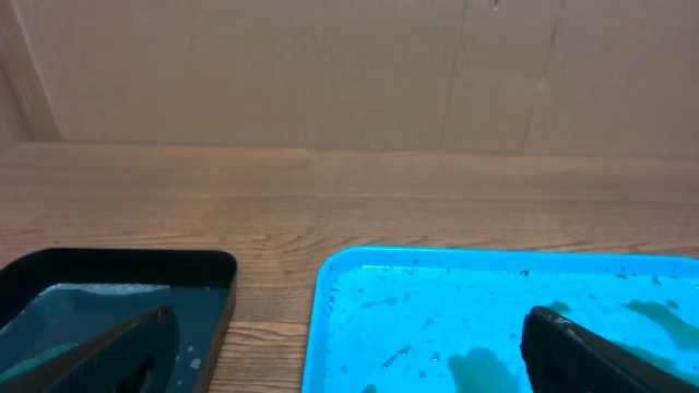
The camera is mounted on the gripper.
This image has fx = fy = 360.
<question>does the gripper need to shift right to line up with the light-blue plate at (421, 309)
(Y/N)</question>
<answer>Y</answer>
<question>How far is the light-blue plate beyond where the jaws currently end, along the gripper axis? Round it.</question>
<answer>The light-blue plate: 16 centimeters.</answer>
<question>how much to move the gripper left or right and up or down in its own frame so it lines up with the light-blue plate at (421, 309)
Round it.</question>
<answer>You'd move 6 centimeters to the right and 15 centimeters down.</answer>
